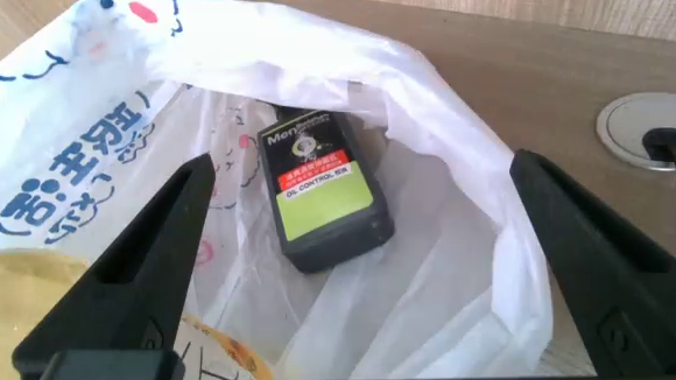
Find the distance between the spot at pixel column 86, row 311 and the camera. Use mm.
68 millimetres from the camera.

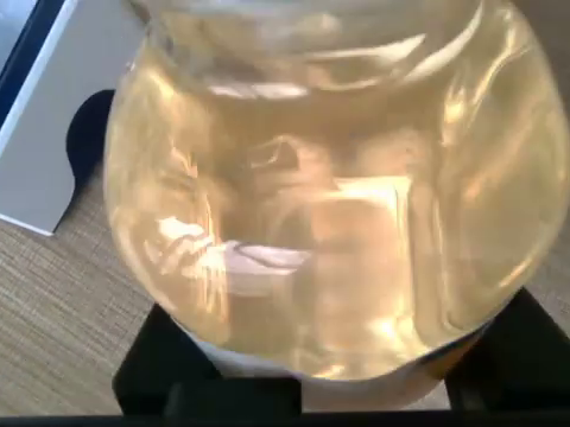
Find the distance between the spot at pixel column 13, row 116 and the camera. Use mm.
149 millimetres from the camera.

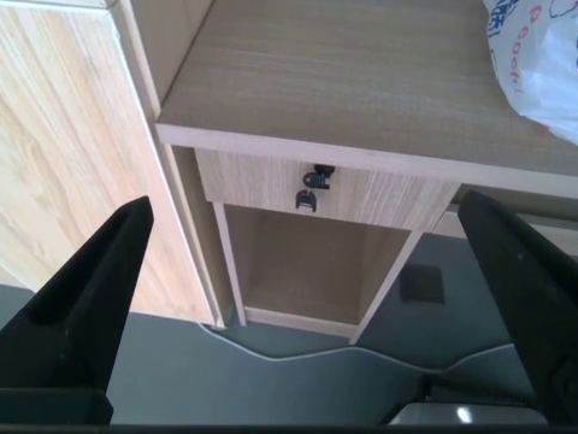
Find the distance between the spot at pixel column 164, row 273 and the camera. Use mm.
676 millimetres from the camera.

